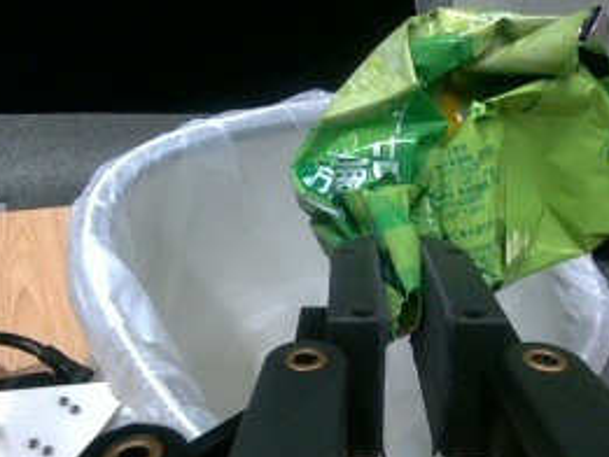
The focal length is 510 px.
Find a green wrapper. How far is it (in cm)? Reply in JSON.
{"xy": [491, 148], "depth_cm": 12.0}
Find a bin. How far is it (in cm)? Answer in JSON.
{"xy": [199, 262], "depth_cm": 29.8}
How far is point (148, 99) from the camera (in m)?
1.313
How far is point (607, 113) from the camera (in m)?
0.117
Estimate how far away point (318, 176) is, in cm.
13.1
